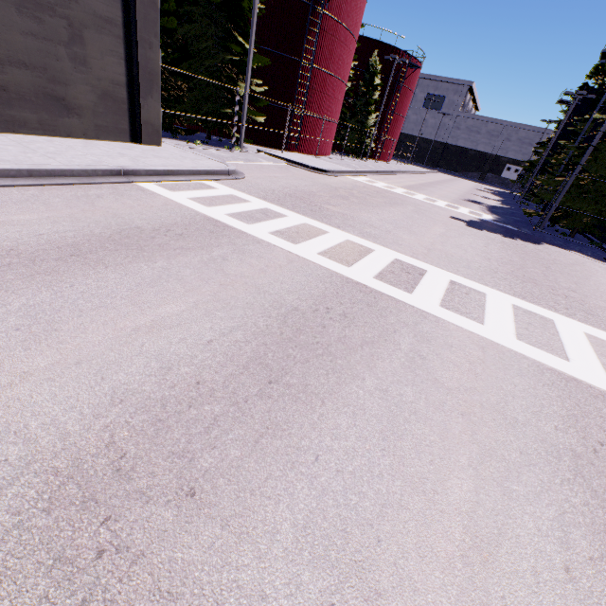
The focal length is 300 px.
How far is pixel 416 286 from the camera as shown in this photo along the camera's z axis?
6531 mm

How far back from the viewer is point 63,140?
32.6 feet

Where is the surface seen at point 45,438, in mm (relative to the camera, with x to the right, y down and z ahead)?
(-1960, 1036, 2311)

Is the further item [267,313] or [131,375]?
[267,313]

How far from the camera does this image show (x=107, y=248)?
502 cm

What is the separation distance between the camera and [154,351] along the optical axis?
3305mm

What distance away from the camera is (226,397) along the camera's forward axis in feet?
9.84

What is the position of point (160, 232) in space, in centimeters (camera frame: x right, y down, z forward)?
(-283, -140, 603)

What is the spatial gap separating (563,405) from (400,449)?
2818 millimetres

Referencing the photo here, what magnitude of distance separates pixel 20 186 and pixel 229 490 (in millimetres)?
7915

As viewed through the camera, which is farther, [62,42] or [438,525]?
[62,42]

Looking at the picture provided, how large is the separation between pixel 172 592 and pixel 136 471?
32.1 inches

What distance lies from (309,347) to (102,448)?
7.69ft

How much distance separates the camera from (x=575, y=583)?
225 cm

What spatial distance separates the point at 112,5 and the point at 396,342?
13831mm

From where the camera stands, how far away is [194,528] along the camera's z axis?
203 centimetres

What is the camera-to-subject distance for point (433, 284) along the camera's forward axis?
685 centimetres

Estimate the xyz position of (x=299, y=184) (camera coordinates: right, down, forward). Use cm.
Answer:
(-15, -553, 1409)

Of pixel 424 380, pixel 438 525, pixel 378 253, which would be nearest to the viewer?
pixel 438 525

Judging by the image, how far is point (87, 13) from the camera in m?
9.44

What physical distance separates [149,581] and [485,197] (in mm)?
37239

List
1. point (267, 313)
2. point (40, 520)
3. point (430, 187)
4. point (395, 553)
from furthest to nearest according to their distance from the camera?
1. point (430, 187)
2. point (267, 313)
3. point (395, 553)
4. point (40, 520)

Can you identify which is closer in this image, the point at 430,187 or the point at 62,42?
the point at 62,42
